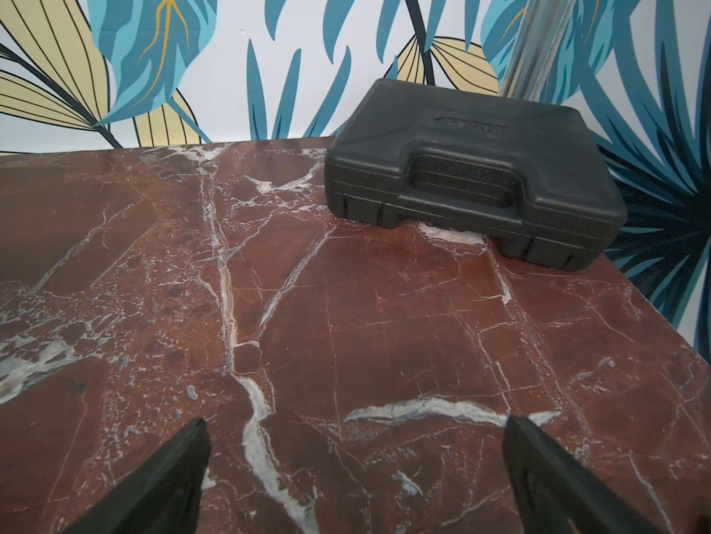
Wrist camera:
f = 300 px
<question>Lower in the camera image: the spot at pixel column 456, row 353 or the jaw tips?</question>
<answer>the jaw tips</answer>
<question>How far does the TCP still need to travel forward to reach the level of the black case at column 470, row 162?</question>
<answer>19.7 cm</answer>
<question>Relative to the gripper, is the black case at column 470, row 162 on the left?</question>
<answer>nope</answer>
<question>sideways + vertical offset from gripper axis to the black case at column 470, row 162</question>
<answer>right: 9.0 cm / up: 4.2 cm</answer>
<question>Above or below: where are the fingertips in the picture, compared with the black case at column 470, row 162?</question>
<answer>below</answer>
